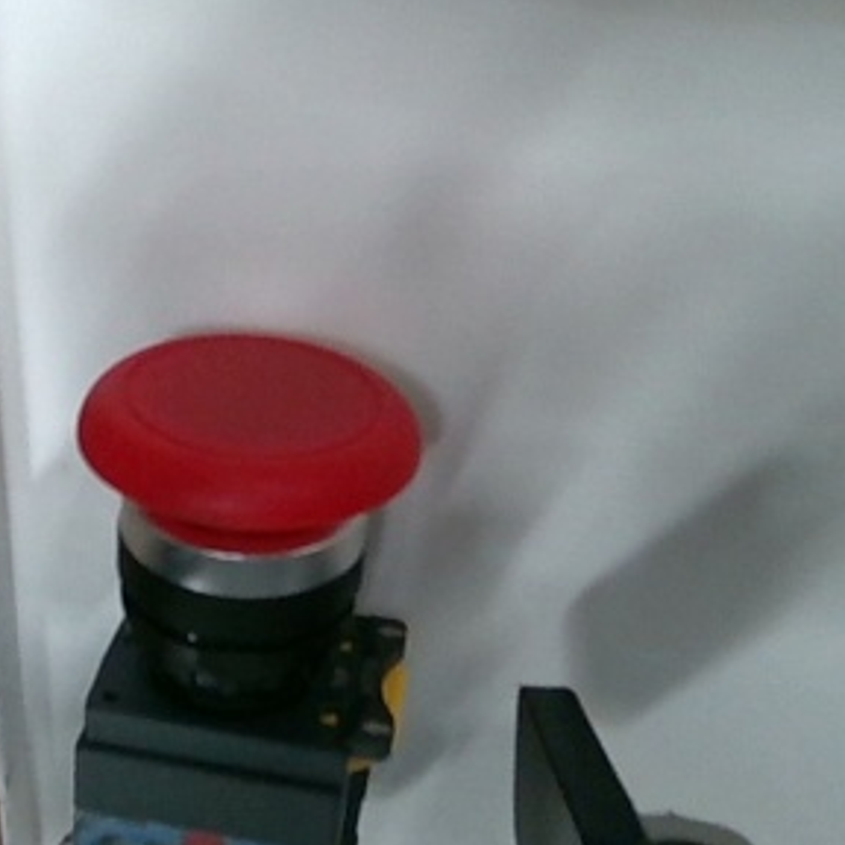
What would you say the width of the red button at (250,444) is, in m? Something like 0.052 meters.
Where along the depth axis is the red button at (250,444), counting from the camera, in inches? Maybe 6.6 inches.
